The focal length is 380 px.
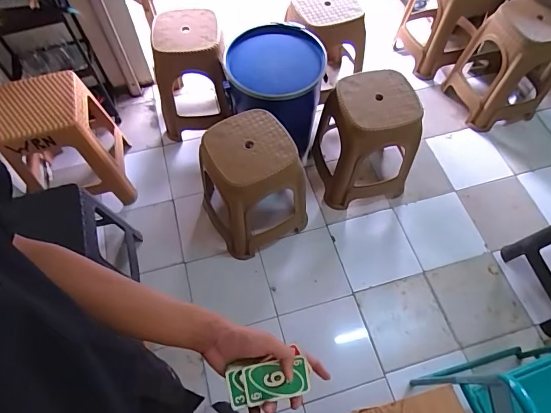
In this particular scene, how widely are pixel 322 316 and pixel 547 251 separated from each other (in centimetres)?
91.1

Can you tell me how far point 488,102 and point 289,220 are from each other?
1.08 m

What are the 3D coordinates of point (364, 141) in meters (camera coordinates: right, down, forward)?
(0.302, -0.222, 1.304)

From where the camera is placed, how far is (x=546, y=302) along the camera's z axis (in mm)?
1375

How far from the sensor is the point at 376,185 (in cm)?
155.0

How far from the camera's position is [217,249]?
1521mm

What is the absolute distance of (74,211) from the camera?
1.11 metres

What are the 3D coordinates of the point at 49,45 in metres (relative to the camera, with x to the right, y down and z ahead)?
(-0.926, -0.661, 1.571)

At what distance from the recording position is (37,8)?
1.34 meters

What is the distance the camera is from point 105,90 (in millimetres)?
1767

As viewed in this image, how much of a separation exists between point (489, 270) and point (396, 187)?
1.606 ft

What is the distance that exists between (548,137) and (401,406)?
1792 millimetres

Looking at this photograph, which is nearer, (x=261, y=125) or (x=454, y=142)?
(x=261, y=125)

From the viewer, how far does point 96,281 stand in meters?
0.44

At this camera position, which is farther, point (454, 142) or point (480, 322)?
point (454, 142)

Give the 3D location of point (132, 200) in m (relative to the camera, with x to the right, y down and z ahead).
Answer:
(-0.590, -0.023, 1.579)

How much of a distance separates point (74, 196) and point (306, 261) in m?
0.86

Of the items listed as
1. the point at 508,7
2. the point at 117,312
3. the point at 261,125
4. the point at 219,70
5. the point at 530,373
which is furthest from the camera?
the point at 508,7

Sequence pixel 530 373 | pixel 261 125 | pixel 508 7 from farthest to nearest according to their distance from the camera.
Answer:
1. pixel 508 7
2. pixel 261 125
3. pixel 530 373

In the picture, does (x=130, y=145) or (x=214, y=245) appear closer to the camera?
(x=214, y=245)

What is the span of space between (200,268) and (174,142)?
644 mm

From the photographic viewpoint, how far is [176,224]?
1.60 metres

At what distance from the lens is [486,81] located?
2065 mm
